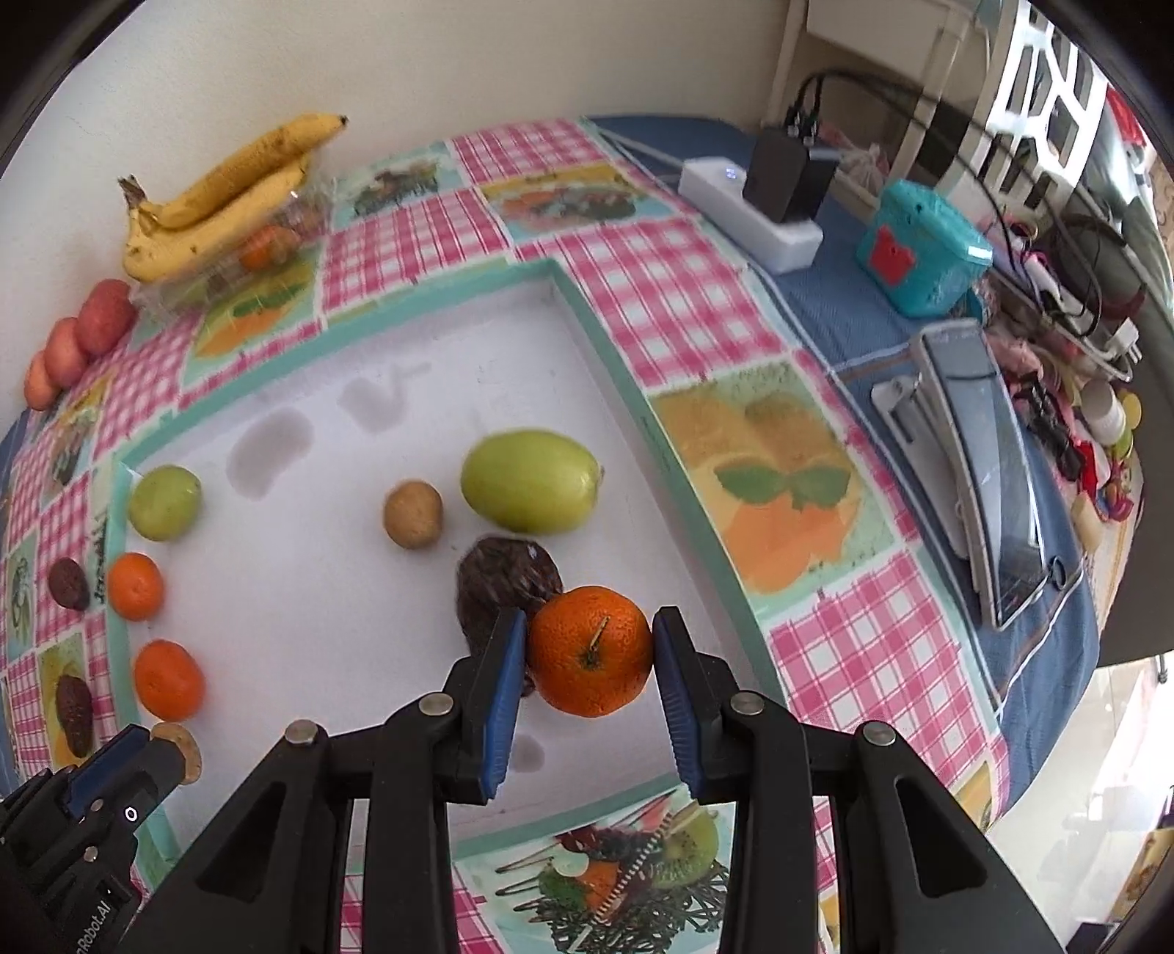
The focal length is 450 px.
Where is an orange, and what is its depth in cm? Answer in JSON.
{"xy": [588, 647], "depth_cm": 9.8}
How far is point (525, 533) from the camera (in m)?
0.16
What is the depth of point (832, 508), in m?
0.19
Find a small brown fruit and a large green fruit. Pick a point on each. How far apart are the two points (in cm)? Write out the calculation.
Small brown fruit: pixel (413, 508), depth: about 15.7 cm
Large green fruit: pixel (532, 481), depth: about 14.8 cm
Difference in the image plane: about 4.6 cm
Depth difference = 15.7 - 14.8 = 0.9 cm
Straight-line distance = sqrt(difference in the image plane^2 + depth difference^2) = sqrt(4.6^2 + 0.9^2) = 4.7 cm
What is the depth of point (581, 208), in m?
0.26
